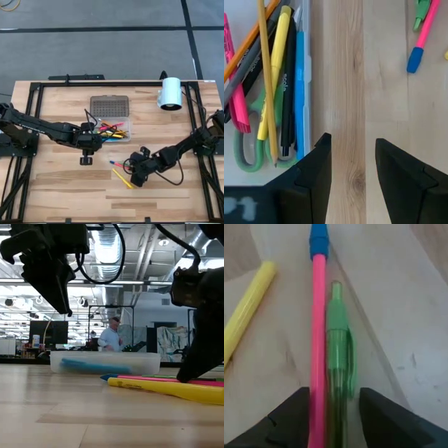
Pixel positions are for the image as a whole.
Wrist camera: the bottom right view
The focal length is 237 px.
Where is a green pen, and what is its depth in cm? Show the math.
Pixel: (338, 361)
Edges: (328, 383), (354, 383)
Apparent size = 354 − 328 = 26 px
Real size ≈ 1.3 cm
Depth = focal length × real size ÷ apparent size = 237 × 1.3 ÷ 26 = 11.9 cm
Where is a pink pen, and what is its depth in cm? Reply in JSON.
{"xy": [317, 347], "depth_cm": 11.7}
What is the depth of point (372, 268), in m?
0.131
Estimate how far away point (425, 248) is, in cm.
12.9
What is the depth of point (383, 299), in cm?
12.5
